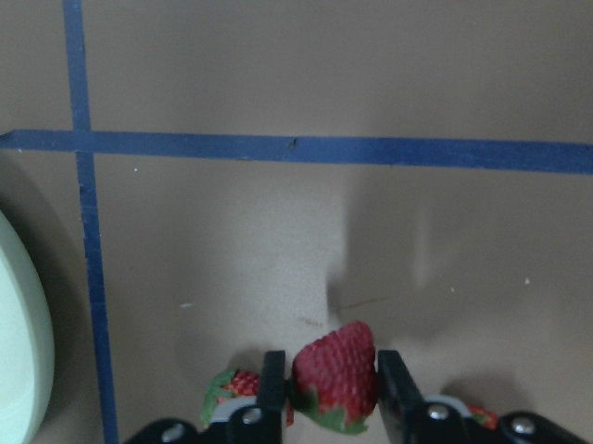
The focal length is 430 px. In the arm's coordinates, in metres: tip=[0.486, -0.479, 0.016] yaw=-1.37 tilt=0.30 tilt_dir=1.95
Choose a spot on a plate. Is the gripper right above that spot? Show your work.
Plate: at (25, 324)
Spot straight below the gripper: (330, 377)
Error right in the picture ≈ -0.136 m
Error up in the picture ≈ 0.012 m
Picture right, in the arm's axes = (cos(yaw), sin(yaw)) = (cos(-1.37), sin(-1.37)) = (0.199, -0.980)
Picture up, in the arm's axes = (-sin(yaw), cos(yaw)) = (0.980, 0.199)
Move = error right × picture right + error up × picture up = -0.136 × (0.199, -0.980) + 0.012 × (0.980, 0.199) = (-0.015, 0.136) m
New position = tip + move = (0.486, -0.479) + (-0.015, 0.136) = (0.471, -0.343) m
Distance to move = √((-0.015)² + 0.136²) = 0.137 m
Lined up (within 0.02 m)? 0.137 ≥ 0.02, so no
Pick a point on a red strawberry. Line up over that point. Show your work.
Red strawberry: at (334, 376)
Spot straight below the gripper: (330, 377)
Error right in the picture ≈ 0.007 m
Error up in the picture ≈ 0.012 m
Picture right, in the arm's axes = (cos(yaw), sin(yaw)) = (cos(-1.37), sin(-1.37)) = (0.199, -0.980)
Picture up, in the arm's axes = (-sin(yaw), cos(yaw)) = (0.980, 0.199)
Move = error right × picture right + error up × picture up = 0.007 × (0.199, -0.980) + 0.012 × (0.980, 0.199) = (0.013, -0.004) m
New position = tip + move = (0.486, -0.479) + (0.013, -0.004) = (0.499, -0.483) m
Distance to move = √(0.013² + (-0.004)²) = 0.014 m
Already lined up (within 0.02 m)? 0.014 < 0.02, so yes
